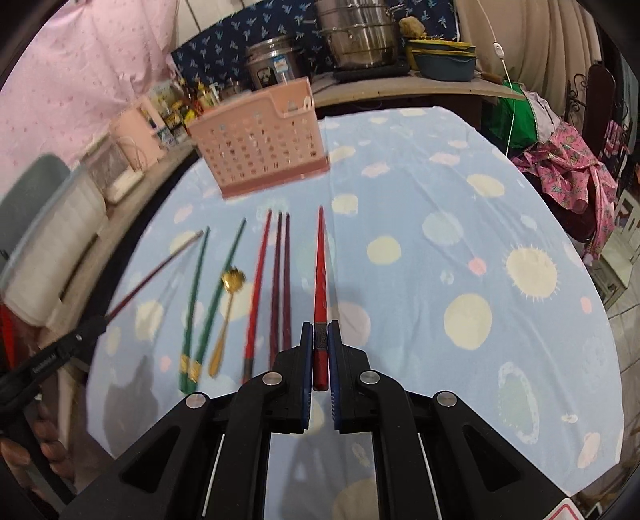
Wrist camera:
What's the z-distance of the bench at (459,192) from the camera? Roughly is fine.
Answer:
about 26 cm
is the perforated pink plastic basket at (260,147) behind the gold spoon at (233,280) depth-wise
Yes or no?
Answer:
yes
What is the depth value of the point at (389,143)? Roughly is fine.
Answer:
about 37 cm
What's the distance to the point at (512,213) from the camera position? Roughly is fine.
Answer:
about 22 cm
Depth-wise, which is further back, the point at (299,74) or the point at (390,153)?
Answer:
the point at (299,74)
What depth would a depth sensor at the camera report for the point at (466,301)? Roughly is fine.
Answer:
about 18 cm
